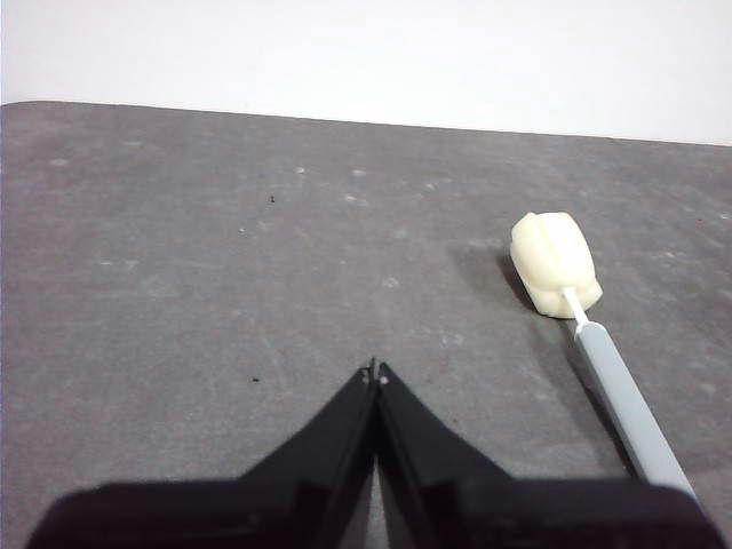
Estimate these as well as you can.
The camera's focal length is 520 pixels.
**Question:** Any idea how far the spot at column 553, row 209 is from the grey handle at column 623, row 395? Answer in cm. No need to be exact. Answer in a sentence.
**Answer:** The real-world distance between the spot at column 553, row 209 and the grey handle at column 623, row 395 is approximately 31 centimeters.

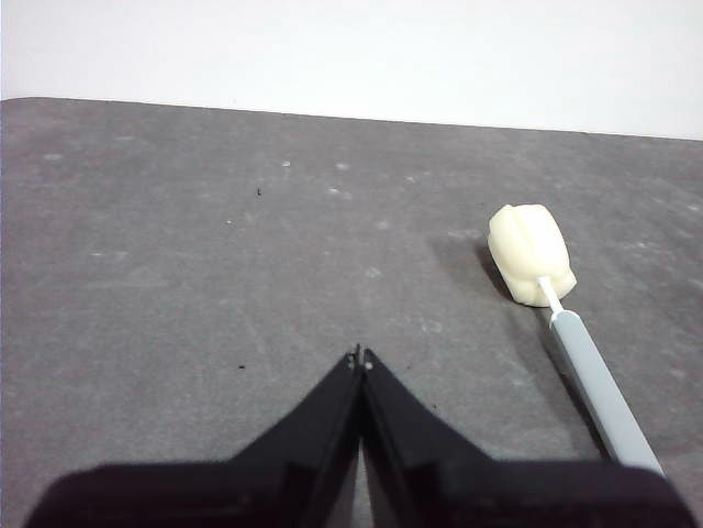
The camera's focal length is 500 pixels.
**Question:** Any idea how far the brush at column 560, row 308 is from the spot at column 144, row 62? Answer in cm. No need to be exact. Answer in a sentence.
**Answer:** The real-world distance between the brush at column 560, row 308 and the spot at column 144, row 62 is approximately 59 centimeters.

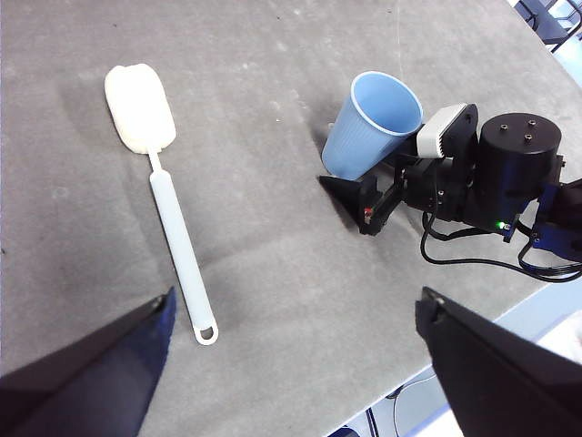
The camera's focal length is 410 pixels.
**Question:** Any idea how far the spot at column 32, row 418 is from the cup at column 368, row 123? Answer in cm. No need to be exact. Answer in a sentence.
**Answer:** The real-world distance between the spot at column 32, row 418 and the cup at column 368, row 123 is approximately 36 centimeters.

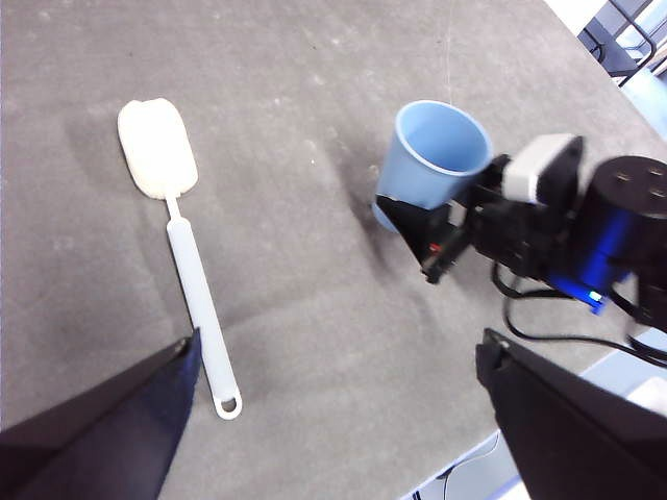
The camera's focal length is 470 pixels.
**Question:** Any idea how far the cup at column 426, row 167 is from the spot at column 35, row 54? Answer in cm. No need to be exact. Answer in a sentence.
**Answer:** The real-world distance between the cup at column 426, row 167 and the spot at column 35, row 54 is approximately 39 centimeters.

